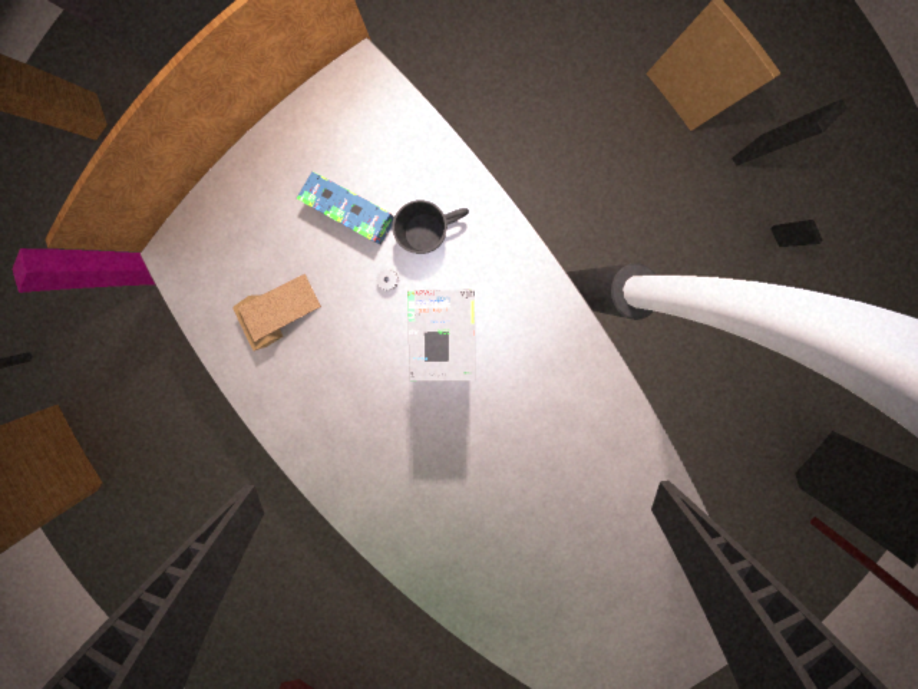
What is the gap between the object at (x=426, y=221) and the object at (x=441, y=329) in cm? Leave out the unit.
5
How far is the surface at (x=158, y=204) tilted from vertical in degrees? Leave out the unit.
0
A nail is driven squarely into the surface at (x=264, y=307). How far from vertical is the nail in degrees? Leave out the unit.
30
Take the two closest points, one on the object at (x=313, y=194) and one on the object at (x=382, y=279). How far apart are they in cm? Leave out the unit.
4
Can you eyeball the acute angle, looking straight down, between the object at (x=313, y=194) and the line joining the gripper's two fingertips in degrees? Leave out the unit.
31
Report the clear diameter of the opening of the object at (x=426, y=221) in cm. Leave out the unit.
7
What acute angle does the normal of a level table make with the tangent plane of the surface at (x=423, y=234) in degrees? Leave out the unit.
90
